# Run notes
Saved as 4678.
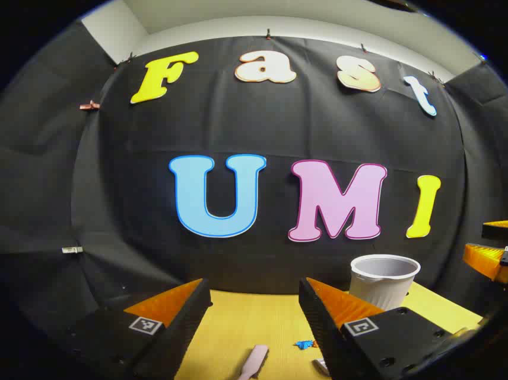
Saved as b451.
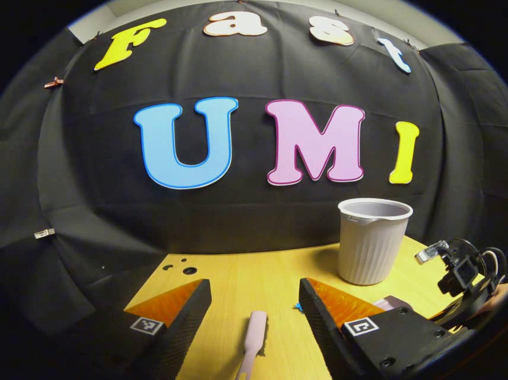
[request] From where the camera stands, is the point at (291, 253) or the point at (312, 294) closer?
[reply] the point at (312, 294)
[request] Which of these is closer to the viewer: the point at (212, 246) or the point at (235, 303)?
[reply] the point at (235, 303)
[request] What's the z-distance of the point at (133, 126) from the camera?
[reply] roughly 523 millimetres
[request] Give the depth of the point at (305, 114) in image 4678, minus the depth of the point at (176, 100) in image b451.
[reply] 133 millimetres
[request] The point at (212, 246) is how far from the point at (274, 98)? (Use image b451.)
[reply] roughly 658 millimetres
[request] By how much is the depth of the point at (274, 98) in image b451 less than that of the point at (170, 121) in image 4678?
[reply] 104 millimetres
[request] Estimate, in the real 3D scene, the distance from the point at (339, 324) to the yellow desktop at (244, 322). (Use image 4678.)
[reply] roughly 626 millimetres
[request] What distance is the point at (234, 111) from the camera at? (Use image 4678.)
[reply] roughly 674 millimetres
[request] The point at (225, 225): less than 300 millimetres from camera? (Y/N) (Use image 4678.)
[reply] N
